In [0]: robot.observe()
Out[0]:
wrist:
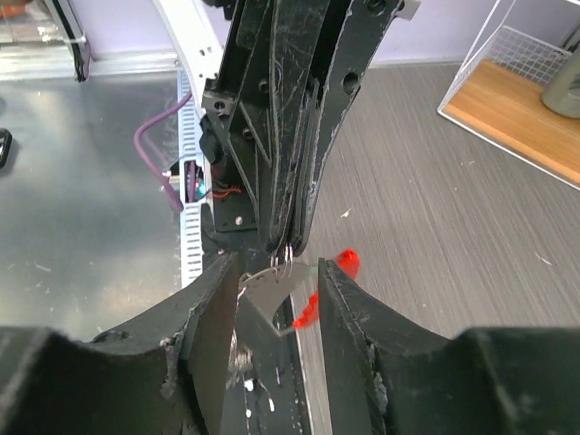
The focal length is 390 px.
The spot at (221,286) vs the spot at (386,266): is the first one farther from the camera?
No

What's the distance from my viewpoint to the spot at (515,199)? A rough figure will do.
62 cm

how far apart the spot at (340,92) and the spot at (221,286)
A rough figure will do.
11 cm

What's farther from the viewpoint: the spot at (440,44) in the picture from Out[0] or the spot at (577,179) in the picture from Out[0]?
The spot at (440,44) in the picture from Out[0]

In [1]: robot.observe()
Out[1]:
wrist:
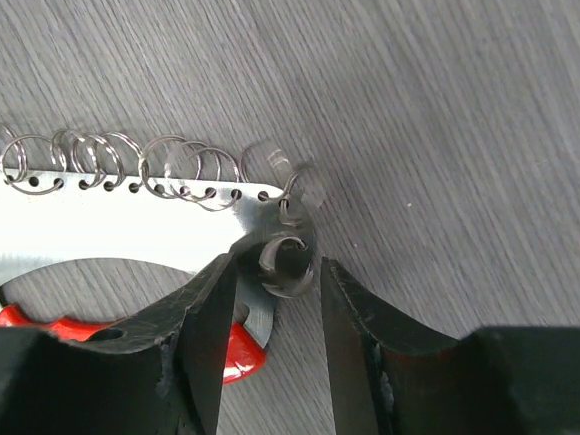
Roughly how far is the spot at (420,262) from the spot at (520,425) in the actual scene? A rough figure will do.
13 cm

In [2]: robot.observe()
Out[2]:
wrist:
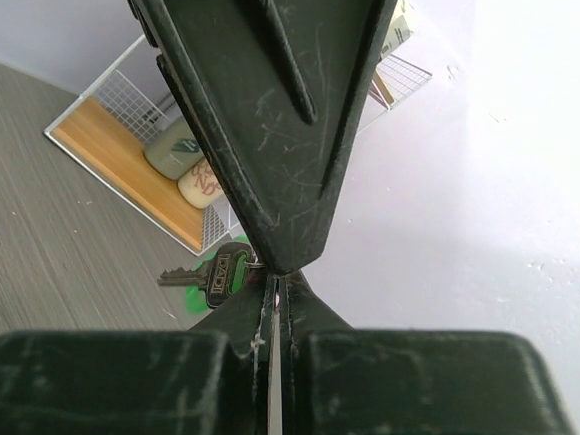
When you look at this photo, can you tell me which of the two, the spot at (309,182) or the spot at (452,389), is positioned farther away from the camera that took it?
The spot at (309,182)

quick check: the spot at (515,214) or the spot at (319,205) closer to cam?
The spot at (319,205)

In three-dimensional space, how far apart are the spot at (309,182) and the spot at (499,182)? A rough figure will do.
74 cm

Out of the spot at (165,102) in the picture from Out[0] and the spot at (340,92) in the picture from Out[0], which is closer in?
The spot at (340,92) in the picture from Out[0]

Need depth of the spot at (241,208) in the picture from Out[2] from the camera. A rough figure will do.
9 cm

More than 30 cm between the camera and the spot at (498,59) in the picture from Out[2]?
Yes

